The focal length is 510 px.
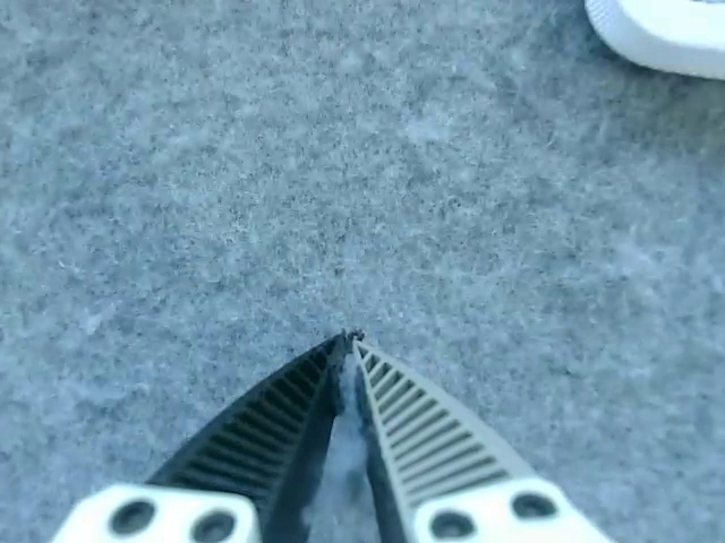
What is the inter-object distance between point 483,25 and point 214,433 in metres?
0.128

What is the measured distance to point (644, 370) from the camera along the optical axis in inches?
5.15

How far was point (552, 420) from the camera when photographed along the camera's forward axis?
0.132 metres

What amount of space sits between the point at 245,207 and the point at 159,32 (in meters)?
0.064

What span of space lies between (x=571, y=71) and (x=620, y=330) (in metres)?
0.071

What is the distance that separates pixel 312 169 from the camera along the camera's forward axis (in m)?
0.149

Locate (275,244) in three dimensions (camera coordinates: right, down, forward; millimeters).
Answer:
(-24, -7, 148)

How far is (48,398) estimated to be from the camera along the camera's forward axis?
0.152 metres

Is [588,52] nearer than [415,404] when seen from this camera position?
No

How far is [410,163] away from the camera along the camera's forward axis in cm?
14.5

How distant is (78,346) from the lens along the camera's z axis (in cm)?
15.3

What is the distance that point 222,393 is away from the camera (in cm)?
14.5

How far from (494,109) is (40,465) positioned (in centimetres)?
16.6

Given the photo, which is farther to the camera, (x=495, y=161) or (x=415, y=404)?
(x=495, y=161)

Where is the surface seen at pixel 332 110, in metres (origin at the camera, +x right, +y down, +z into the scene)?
(-0.007, -0.046, 0.150)

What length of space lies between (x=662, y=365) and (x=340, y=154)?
10.2cm

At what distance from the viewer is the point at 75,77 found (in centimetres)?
16.3

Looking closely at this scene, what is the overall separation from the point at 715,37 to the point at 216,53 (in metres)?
0.135

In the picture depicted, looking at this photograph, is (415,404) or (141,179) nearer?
(415,404)

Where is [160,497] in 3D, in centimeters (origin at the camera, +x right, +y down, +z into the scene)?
(-2.9, 3.4, 7.7)

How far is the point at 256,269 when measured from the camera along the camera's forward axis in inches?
5.82
